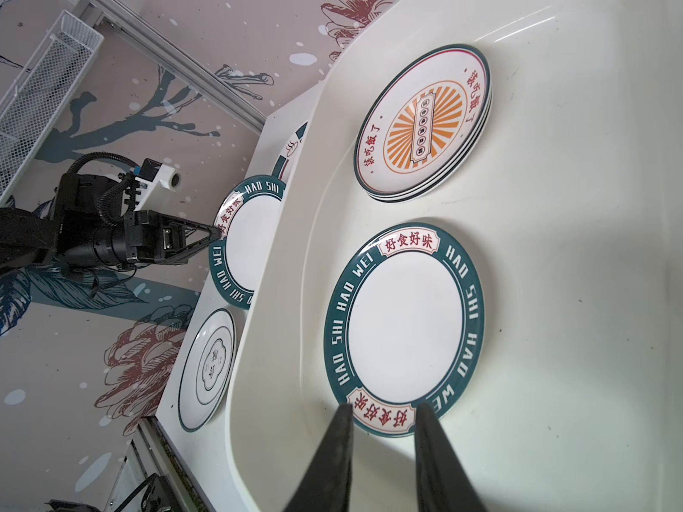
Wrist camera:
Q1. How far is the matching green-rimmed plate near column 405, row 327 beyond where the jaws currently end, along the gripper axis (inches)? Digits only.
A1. 5.8

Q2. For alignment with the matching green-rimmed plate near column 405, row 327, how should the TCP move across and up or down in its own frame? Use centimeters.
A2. right 2.3, down 9.1

